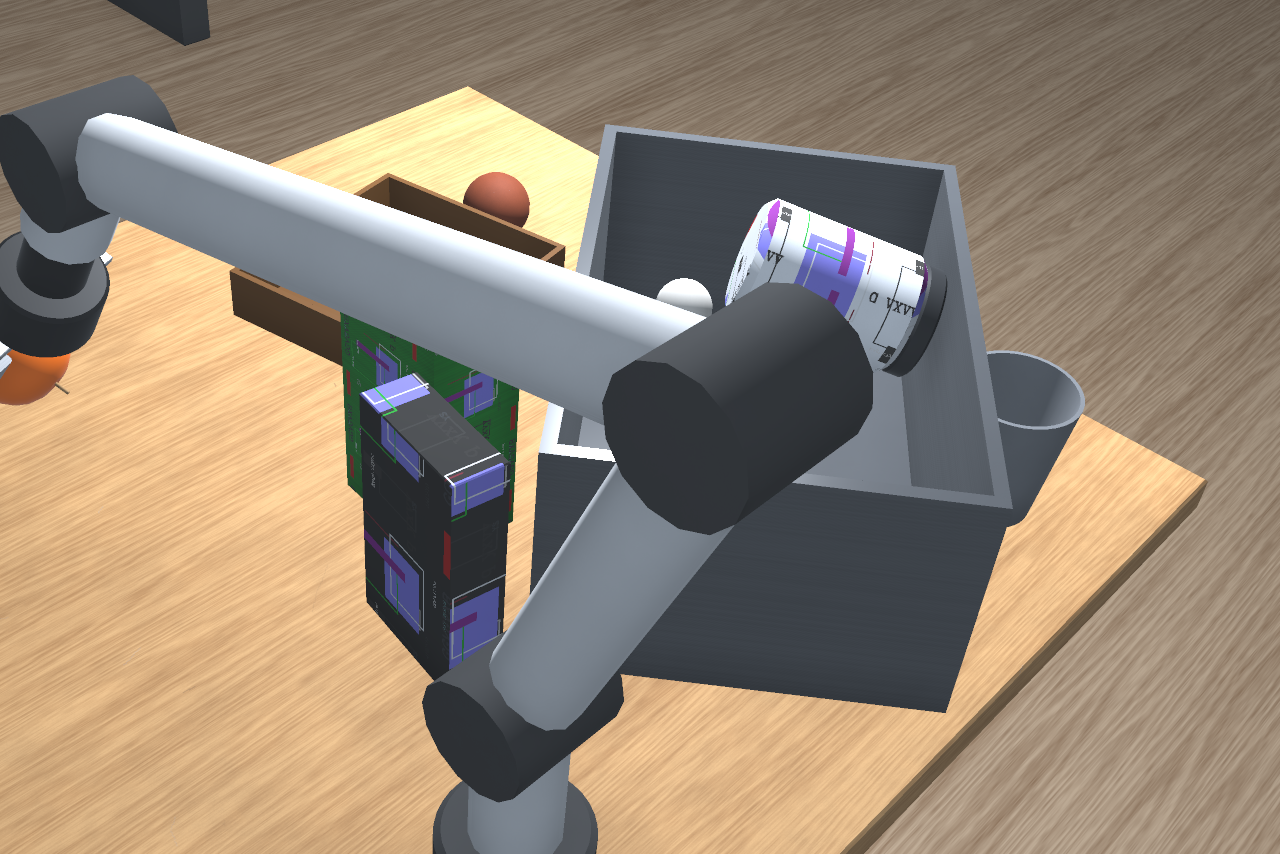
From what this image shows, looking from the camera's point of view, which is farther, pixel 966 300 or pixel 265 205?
pixel 966 300

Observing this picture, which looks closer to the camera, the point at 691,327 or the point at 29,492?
the point at 691,327

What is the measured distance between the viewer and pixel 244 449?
106.6 cm

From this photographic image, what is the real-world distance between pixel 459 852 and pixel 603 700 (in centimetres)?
12.8

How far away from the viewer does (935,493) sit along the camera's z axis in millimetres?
833

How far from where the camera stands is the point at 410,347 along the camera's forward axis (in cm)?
90.5

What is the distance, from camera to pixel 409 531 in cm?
86.9

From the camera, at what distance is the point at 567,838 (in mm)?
799

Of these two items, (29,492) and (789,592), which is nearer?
(789,592)

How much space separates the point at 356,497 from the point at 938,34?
2608 mm

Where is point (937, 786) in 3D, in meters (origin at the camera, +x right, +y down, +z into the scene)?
(0.339, 0.409, 1.735)

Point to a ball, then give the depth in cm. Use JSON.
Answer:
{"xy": [499, 197], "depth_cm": 126.4}

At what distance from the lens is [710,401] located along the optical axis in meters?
0.50

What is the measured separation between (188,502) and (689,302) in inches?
14.31

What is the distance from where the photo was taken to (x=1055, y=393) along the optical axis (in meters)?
1.06

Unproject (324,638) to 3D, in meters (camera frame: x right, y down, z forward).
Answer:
(-0.194, 0.130, 0.938)

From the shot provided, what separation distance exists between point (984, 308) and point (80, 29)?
6.001 ft

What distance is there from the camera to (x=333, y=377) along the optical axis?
3.733 feet
